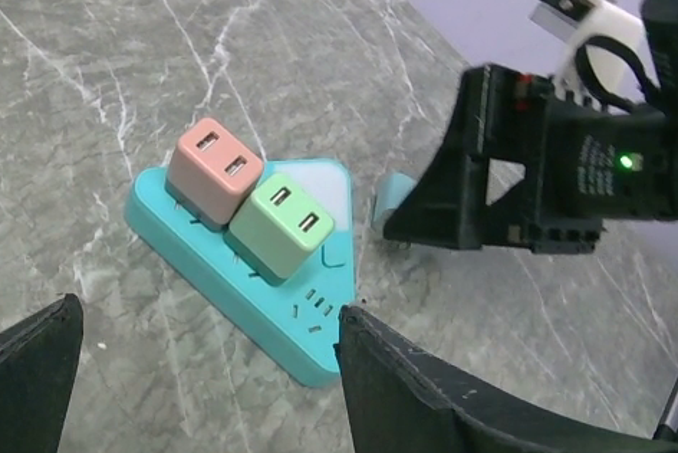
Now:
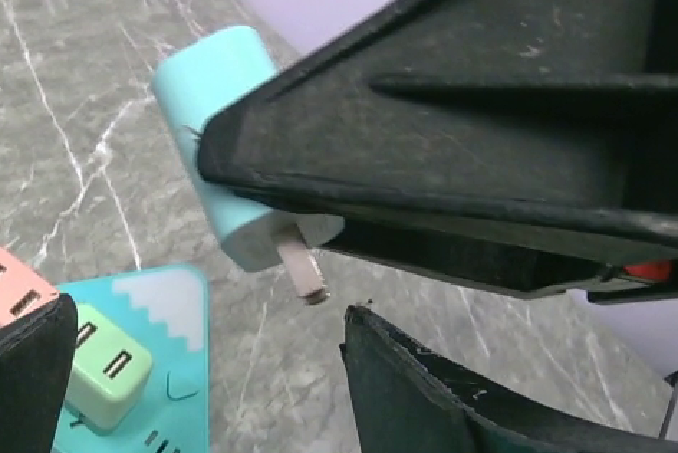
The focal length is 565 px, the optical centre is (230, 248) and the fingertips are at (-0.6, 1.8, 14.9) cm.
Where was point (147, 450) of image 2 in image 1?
[307, 303]
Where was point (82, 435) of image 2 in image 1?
[257, 284]
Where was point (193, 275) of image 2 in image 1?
[338, 168]
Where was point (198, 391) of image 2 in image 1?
[345, 263]
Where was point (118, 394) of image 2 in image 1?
[309, 245]
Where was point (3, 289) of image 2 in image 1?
[218, 152]
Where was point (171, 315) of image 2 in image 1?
[323, 199]
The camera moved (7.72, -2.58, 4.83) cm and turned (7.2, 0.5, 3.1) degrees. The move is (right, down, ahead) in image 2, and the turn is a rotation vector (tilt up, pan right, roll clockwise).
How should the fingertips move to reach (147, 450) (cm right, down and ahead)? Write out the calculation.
Match in image 1: (307, 303)
Lens distortion: small
With the camera's turn undone = (307, 303) rotated by (-7.2, -0.5, -3.1) degrees = (308, 372)
Disparity in x = 308 - 147 = 161 px
Pixels from centre = 308 - 230 = 78 px
Depth = (focal length * move right - pixels from centre * move ahead) / disparity = (565 * 7.72 - 78 * 4.83) / 161 = (4361.8 - 376.74) / 161 = 3985.06 / 161 = 24.8 cm
Right of the camera = (x - centre x) * depth / focal length = (147 - 230) * 24.8 / 565 = -3.6 cm
Down from the camera = (y - centre y) * depth / focal length = (450 - 248) * 24.8 / 565 = 8.9 cm
Offset = (right, down, depth) - fingertips = (-3.6, 8.9, 24.8) - (-0.6, 1.8, 14.9) = (-3.0, 7.1, 9.9) cm
Between the fingers? no
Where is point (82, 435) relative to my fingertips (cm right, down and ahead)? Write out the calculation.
Match in image 1: (257, 284)
Lens distortion: small
With the camera's turn undone = (257, 284) rotated by (-7.2, -0.5, -3.1) degrees = (256, 355)
Disparity in x = 256 - 82 = 174 px
Pixels from centre = 256 - 230 = 26 px
Depth = (focal length * move right - pixels from centre * move ahead) / disparity = (565 * 7.72 - 26 * 4.83) / 174 = (4361.8 - 125.58) / 174 = 4236.22 / 174 = 24.3 cm
Right of the camera = (x - centre x) * depth / focal length = (82 - 230) * 24.3 / 565 = -6.4 cm
Down from the camera = (y - centre y) * depth / focal length = (435 - 248) * 24.3 / 565 = 8.0 cm
Offset = (right, down, depth) - fingertips = (-6.4, 8.0, 24.3) - (-0.6, 1.8, 14.9) = (-5.8, 6.2, 9.4) cm
Between the fingers? no
